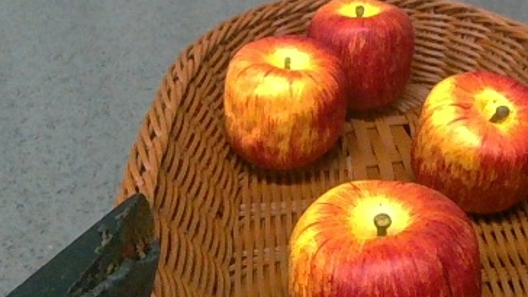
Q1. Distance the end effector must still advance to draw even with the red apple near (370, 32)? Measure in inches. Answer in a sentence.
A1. The forward offset of the red apple near (370, 32) from the gripper's fingertips along the tool axis is 9.1 in.

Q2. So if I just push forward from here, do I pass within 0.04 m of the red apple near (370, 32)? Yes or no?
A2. No

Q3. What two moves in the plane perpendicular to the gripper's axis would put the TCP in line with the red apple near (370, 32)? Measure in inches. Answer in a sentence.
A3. In the gripper's own frame, pointing the fingers straight at the red apple near (370, 32) calls for a shift of 0.5 in right and 3.0 in down.

